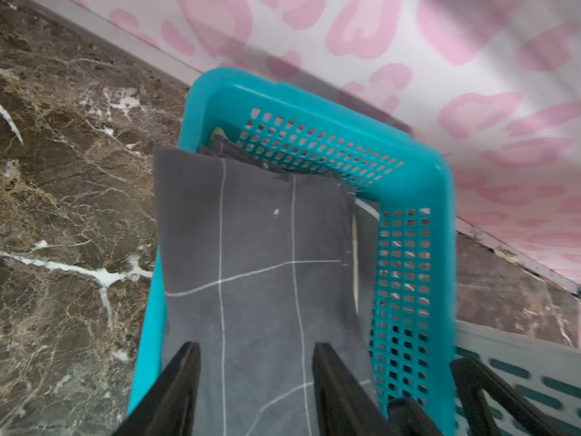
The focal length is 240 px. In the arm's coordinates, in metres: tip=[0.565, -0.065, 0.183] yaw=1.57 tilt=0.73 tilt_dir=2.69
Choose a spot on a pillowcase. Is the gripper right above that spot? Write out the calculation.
Pillowcase: at (256, 246)
Where the gripper would land: (217, 317)
Error right in the picture ~ 0.028 m
Error up in the picture ~ 0.045 m
Picture right, in the arm's axes = (cos(yaw), sin(yaw)) = (cos(1.57), sin(1.57)) = (0.001, 1.000)
Picture up, in the arm's axes = (-sin(yaw), cos(yaw)) = (-1.000, 0.001)
Move = error right * picture right + error up * picture up = 0.028 * (0.001, 1.000) + 0.045 * (-1.000, 0.001) = (-0.045, 0.028) m
Goal = tip + move = (0.565, -0.065) + (-0.045, 0.028) = (0.520, -0.037) m
Length of the move = sqrt((-0.045)**2 + 0.028**2) = 0.053 m
Lined up (within 0.02 m)? 0.053 >= 0.02, so no
